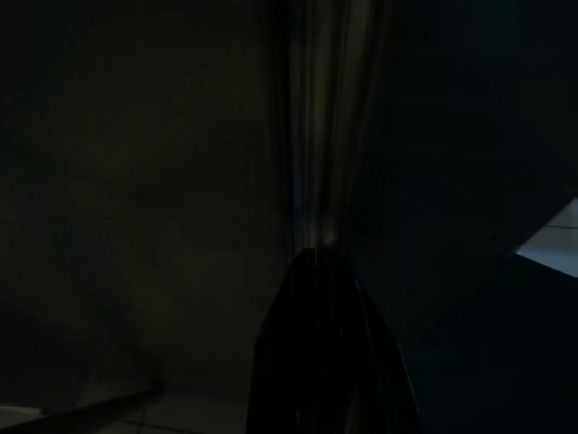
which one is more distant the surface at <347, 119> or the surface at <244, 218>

the surface at <244, 218>

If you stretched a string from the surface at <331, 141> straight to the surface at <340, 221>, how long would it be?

about 2.7 centimeters

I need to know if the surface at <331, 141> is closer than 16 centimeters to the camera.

yes

